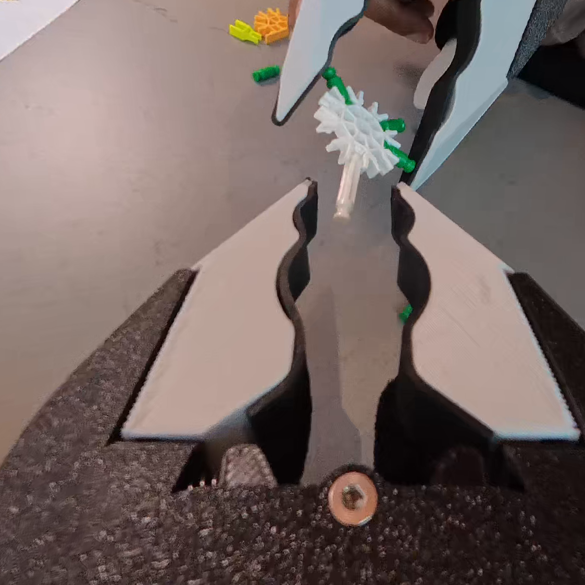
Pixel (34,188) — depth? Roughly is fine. 20 cm.
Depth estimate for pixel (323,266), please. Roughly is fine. 20 cm.
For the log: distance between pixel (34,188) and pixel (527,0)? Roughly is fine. 22 cm.
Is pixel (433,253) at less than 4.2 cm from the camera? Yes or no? No.
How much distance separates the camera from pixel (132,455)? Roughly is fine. 7 cm.
